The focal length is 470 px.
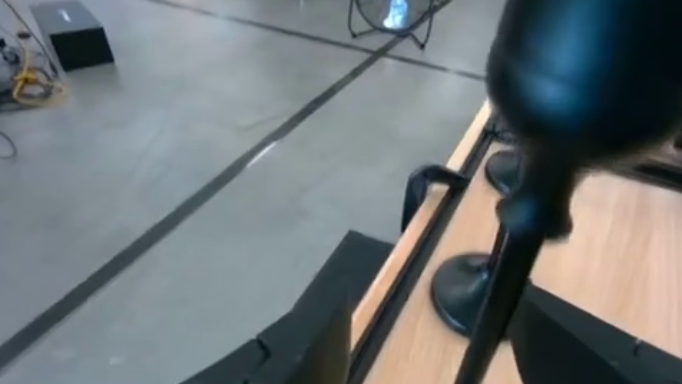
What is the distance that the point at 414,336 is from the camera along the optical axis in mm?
266

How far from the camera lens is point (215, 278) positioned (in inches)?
63.82

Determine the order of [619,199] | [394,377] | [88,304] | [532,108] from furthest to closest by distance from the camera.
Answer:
[88,304]
[619,199]
[394,377]
[532,108]

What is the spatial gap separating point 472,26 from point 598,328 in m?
3.815

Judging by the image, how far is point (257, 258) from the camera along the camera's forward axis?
5.558ft

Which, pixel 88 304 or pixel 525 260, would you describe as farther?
pixel 88 304

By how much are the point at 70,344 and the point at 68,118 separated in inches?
54.79

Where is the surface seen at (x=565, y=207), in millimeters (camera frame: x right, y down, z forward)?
(36, 2, 71)

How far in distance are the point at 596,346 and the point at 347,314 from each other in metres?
0.046

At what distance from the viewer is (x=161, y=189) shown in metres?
1.992

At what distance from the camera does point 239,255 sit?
1701 mm

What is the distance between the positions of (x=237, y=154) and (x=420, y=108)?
3.345 feet

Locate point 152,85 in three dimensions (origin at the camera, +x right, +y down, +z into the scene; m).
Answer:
(-1.022, -0.580, 2.688)

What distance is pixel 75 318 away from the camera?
1490mm

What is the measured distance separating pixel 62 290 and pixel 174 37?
6.867 ft

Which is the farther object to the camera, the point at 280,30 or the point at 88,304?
the point at 280,30

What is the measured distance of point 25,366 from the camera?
1362 mm

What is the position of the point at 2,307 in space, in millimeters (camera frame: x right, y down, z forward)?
(-1048, 362, 1527)

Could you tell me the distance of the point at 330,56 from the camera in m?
3.034

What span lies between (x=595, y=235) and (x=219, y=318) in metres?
1.338

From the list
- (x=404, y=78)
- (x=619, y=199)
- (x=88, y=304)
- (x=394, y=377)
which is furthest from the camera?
(x=404, y=78)

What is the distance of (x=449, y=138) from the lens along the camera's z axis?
7.652 feet

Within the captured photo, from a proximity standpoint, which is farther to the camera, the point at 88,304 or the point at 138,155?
the point at 138,155
